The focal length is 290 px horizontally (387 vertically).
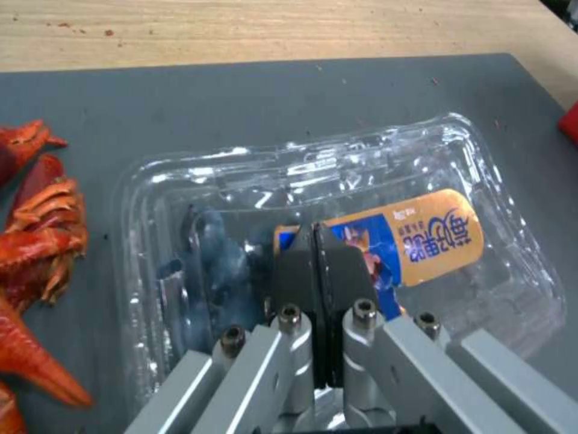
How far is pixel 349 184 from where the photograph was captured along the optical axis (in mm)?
203

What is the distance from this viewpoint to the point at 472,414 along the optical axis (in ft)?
0.20

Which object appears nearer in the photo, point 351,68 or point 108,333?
point 108,333

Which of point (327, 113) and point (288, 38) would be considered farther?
point (288, 38)

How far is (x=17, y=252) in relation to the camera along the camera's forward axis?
108 mm

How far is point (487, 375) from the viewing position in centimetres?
7.3

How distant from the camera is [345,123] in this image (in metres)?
0.23

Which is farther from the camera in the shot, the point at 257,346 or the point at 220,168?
the point at 220,168

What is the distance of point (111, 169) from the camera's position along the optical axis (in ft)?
0.54

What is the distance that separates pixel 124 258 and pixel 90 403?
5.1 cm

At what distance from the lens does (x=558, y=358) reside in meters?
0.18

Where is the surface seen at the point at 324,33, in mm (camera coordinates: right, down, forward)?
(37, -142, 292)

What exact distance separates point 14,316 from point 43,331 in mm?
29

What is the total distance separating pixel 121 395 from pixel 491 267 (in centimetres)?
22.5

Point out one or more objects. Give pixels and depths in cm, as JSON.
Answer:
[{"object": "orange-and-blue sticker", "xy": [416, 237], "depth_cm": 16.7}]

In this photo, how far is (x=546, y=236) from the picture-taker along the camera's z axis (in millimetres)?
228

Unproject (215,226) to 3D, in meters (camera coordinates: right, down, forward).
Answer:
(-0.037, 0.002, 0.149)

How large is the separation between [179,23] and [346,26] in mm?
169
